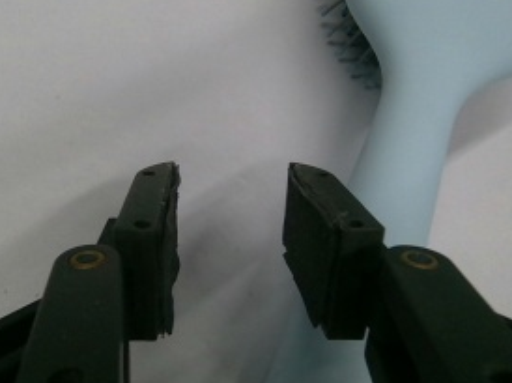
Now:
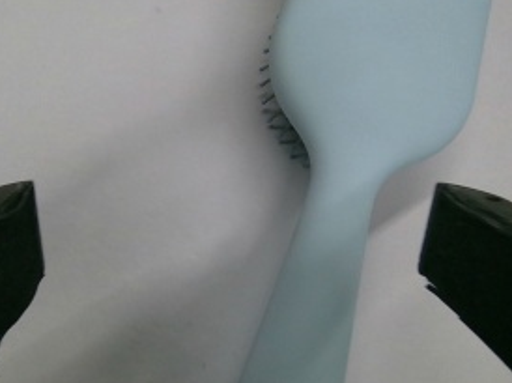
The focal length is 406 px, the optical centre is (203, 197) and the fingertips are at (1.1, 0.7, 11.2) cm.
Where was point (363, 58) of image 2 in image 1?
out of view
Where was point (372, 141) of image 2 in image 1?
[458, 49]
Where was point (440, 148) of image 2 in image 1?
out of view
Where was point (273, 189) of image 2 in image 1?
[333, 110]
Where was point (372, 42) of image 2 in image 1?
out of view
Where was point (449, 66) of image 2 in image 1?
out of view
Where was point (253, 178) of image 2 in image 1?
[309, 98]
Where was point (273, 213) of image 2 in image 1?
[334, 135]
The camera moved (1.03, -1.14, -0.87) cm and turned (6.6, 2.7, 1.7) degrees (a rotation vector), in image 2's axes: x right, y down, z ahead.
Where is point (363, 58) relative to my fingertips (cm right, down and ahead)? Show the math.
Same point in image 1: out of view, so can't triangulate
Depth ≈ 12.9 cm
Right of the camera = (x − centre x) × depth / focal length = (363 − 203) × 12.9 / 406 = 5.1 cm
Down from the camera = (y − centre y) × depth / focal length = (58 − 197) × 12.9 / 406 = -4.4 cm
From the fingertips = (right, down, depth) − fingertips = (5.1, -4.4, 12.9) − (1.1, 0.7, 11.2) = (4.0, -5.1, 1.7) cm
Between the fingers? no
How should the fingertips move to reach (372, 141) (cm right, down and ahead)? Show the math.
Same point in image 1: (458, 49)
Lens distortion: small
With the camera's turn undone = (458, 49) rotated by (-6.6, -2.7, -1.7) degrees = (420, 97)
Parallax in x = 420 − 372 = 48 px
Pixels from centre = 420 − 203 = 217 px
Depth = (focal length × move right − pixels from centre × move ahead) / parallax = (406 × 1.03 − 217 × (-0.87)) / 48 = (418.18 − (-188.79)) / 48 = 606.97 / 48 = 12.6 cm
Right of the camera = (x − centre x) × depth / focal length = (372 − 203) × 12.6 / 406 = 5.2 cm
Down from the camera = (y − centre y) × depth / focal length = (141 − 197) × 12.6 / 406 = -1.7 cm
From the fingertips = (right, down, depth) − fingertips = (5.2, -1.7, 12.6) − (1.1, 0.7, 11.2) = (4.1, -2.4, 1.4) cm
Between the fingers? no
